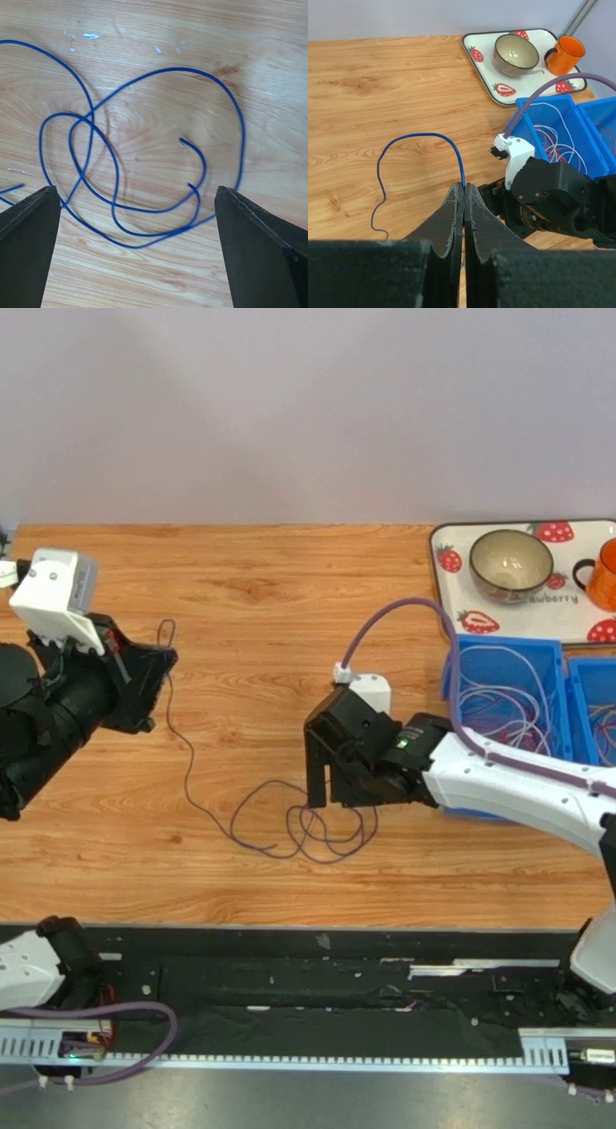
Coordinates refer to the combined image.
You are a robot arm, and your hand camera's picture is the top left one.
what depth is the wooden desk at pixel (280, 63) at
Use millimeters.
about 180 millimeters

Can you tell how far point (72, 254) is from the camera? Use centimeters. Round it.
about 24 centimeters

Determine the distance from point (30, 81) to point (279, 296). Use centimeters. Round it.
about 18 centimeters

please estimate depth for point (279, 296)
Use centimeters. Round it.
about 8 centimeters

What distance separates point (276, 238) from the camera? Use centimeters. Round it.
about 9 centimeters

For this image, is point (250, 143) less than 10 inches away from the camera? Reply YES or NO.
YES

